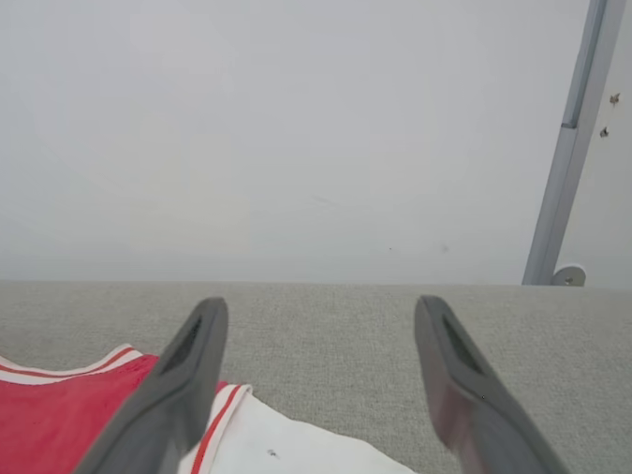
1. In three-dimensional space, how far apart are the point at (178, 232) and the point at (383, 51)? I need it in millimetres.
about 298mm
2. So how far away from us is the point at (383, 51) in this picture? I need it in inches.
about 18in
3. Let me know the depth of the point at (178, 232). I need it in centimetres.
about 53cm
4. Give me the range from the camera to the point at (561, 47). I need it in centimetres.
about 45cm
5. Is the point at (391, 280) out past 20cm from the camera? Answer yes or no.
yes
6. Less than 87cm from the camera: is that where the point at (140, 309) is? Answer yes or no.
yes
